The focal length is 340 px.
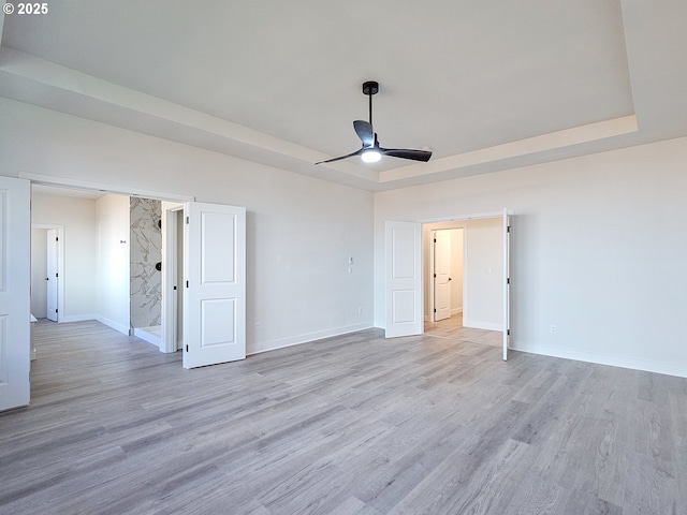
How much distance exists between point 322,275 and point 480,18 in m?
4.49

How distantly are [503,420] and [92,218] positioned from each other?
960 cm

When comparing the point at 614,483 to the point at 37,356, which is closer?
the point at 614,483

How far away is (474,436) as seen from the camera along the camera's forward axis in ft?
8.96

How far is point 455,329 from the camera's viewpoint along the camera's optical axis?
702 cm

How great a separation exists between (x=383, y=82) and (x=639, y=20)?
6.09 ft

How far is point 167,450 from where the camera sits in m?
2.53

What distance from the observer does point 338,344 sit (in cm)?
566

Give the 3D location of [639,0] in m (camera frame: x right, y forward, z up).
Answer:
(1.74, 1.97, 1.51)

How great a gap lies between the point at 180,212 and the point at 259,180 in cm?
149

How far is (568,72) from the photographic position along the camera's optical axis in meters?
3.04

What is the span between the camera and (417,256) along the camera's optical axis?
21.4ft

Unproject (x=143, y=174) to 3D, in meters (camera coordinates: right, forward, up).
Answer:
(-2.41, 4.04, 1.00)

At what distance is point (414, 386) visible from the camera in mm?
3781

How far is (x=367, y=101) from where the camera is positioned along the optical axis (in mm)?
3629

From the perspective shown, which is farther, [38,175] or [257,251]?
[257,251]

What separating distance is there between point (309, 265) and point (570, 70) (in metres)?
4.35

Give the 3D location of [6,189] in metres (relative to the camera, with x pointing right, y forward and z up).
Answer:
(-3.11, 3.10, 0.63)

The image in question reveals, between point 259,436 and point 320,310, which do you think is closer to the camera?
point 259,436

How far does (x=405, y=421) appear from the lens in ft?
9.79

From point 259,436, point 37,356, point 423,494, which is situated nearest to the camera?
point 423,494

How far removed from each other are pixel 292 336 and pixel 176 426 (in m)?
2.83

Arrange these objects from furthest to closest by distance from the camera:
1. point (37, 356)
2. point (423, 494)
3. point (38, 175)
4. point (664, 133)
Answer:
point (37, 356) → point (664, 133) → point (38, 175) → point (423, 494)
